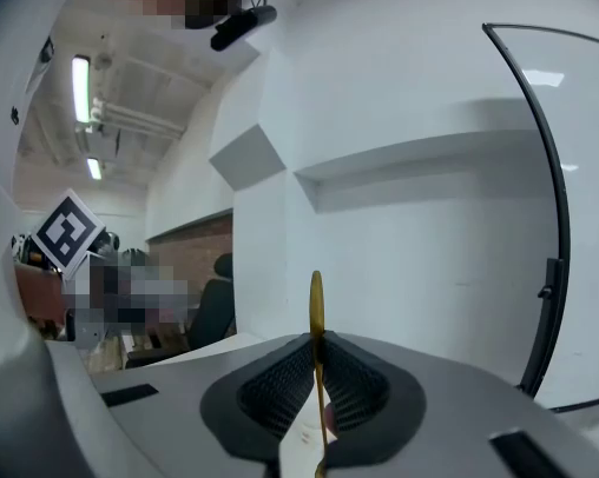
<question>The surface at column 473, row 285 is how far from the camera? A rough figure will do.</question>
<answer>38 cm</answer>
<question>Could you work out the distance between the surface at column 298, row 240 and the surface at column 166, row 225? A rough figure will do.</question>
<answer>234 cm</answer>
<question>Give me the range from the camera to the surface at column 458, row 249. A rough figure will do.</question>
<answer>42 cm</answer>
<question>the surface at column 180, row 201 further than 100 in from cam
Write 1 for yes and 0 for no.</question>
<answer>0</answer>
